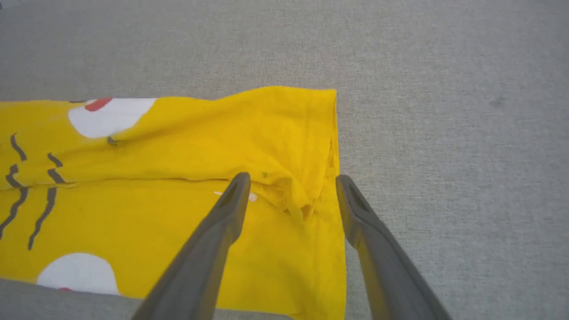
> Quick one: depth of the point at (x=431, y=214)?
Approximately 14.0 centimetres.
> So how far is the point at (x=431, y=214) from the point at (x=437, y=266)?
Approximately 3.1 centimetres.
> The point at (x=310, y=48) or the point at (x=95, y=269), which one's closer?
The point at (x=95, y=269).
> Say how far the point at (x=95, y=269) is from the point at (x=398, y=208).
Approximately 20.6 centimetres.
> Now find how far the point at (x=310, y=48) is from the point at (x=163, y=261).
Approximately 20.3 centimetres.
> Distance of the point at (x=163, y=261) from the lens?
Approximately 14.2 centimetres.
